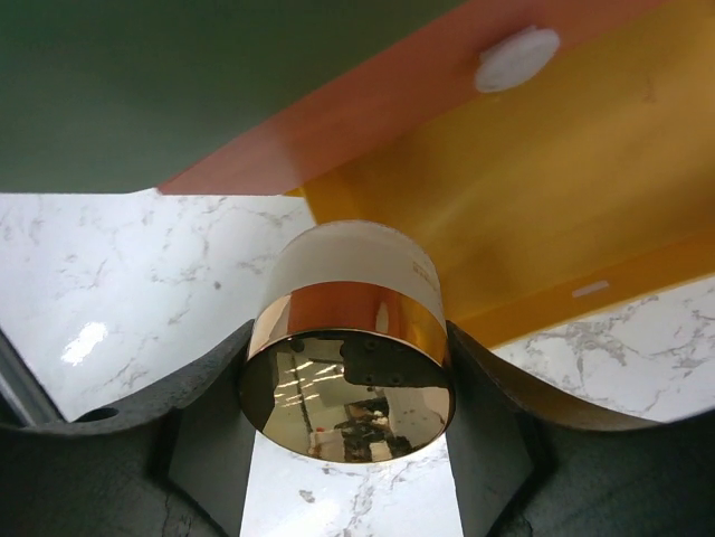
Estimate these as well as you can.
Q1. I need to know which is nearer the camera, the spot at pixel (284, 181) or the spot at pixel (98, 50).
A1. the spot at pixel (98, 50)

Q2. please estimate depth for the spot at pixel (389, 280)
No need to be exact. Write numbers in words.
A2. eleven centimetres

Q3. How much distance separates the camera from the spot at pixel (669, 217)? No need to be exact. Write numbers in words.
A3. twenty centimetres

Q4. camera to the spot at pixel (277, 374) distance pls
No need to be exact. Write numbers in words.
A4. eleven centimetres

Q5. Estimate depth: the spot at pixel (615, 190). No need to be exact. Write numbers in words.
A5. twenty centimetres

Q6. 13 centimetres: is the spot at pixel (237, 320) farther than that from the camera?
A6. yep

